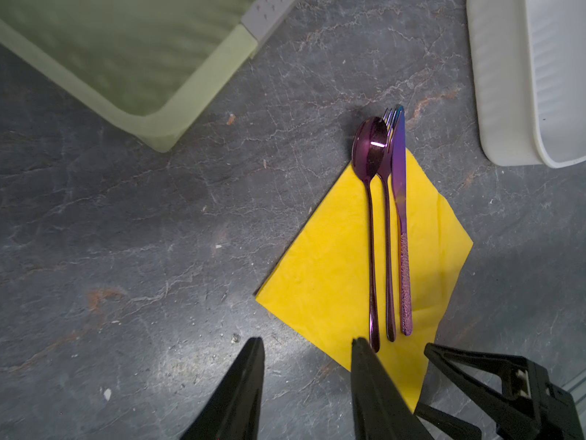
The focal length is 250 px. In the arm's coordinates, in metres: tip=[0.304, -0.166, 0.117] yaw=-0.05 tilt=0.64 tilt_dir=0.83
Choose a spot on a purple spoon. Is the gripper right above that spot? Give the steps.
Purple spoon: pixel (370, 152)
Spot straight below the gripper: (243, 284)
Gap right in the picture: about 0.108 m
Gap up in the picture: about 0.104 m
Picture right, in the arm's axes = (cos(yaw), sin(yaw)) = (cos(-0.05), sin(-0.05)) = (0.999, -0.050)
Picture up, in the arm's axes = (-sin(yaw), cos(yaw)) = (0.050, 0.999)
Move = gap right * picture right + gap up * picture up = 0.108 * (0.999, -0.050) + 0.104 * (0.050, 0.999) = (0.113, 0.098) m
Target = tip + move = (0.304, -0.166) + (0.113, 0.098) = (0.417, -0.068) m
Length of the move = sqrt(0.113^2 + 0.098^2) = 0.150 m
Lined up (within 0.02 m)? 0.150 >= 0.02, so no
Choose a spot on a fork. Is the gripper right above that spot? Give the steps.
Fork: pixel (388, 213)
Spot straight below the gripper: (243, 284)
Gap right in the picture: about 0.142 m
Gap up in the picture: about 0.053 m
Picture right, in the arm's axes = (cos(yaw), sin(yaw)) = (cos(-0.05), sin(-0.05)) = (0.999, -0.050)
Picture up, in the arm's axes = (-sin(yaw), cos(yaw)) = (0.050, 0.999)
Move = gap right * picture right + gap up * picture up = 0.142 * (0.999, -0.050) + 0.053 * (0.050, 0.999) = (0.145, 0.046) m
Target = tip + move = (0.304, -0.166) + (0.145, 0.046) = (0.449, -0.120) m
Length of the move = sqrt(0.145^2 + 0.046^2) = 0.152 m
Lined up (within 0.02 m)? 0.152 >= 0.02, so no
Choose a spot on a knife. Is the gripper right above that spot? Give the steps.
Knife: pixel (400, 182)
Spot straight below the gripper: (243, 284)
Gap right in the picture: about 0.160 m
Gap up in the picture: about 0.082 m
Picture right, in the arm's axes = (cos(yaw), sin(yaw)) = (cos(-0.05), sin(-0.05)) = (0.999, -0.050)
Picture up, in the arm's axes = (-sin(yaw), cos(yaw)) = (0.050, 0.999)
Move = gap right * picture right + gap up * picture up = 0.160 * (0.999, -0.050) + 0.082 * (0.050, 0.999) = (0.164, 0.074) m
Target = tip + move = (0.304, -0.166) + (0.164, 0.074) = (0.468, -0.092) m
Length of the move = sqrt(0.164^2 + 0.074^2) = 0.180 m
Lined up (within 0.02 m)? 0.180 >= 0.02, so no
